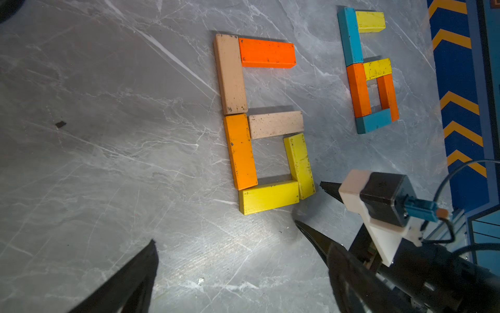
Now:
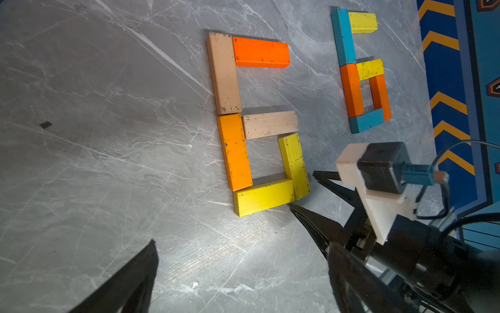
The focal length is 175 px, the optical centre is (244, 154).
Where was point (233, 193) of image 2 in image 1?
[238, 192]
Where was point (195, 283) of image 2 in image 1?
[201, 280]
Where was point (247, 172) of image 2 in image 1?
[252, 171]
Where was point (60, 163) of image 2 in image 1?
[73, 161]
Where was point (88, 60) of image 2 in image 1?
[101, 61]
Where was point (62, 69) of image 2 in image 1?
[76, 71]
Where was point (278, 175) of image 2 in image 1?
[283, 175]
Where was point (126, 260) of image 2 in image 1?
[135, 255]
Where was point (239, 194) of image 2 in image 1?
[244, 192]
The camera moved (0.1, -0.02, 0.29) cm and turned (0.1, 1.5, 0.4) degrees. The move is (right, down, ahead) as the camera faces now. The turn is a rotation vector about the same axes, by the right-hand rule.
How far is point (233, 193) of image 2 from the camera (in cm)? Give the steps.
In image 1: (238, 192)
Lens distortion: small
With the camera's turn undone = (238, 192) rotated by (-0.1, -1.5, -0.4) degrees = (234, 192)
Shift in x = 234 - 233 = 1 px, too small to triangulate
Estimated depth: about 22.8 cm
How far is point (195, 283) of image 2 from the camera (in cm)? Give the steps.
In image 1: (201, 280)
Lens distortion: small, but non-square pixels can throw off triangulation
Estimated depth: about 20.6 cm
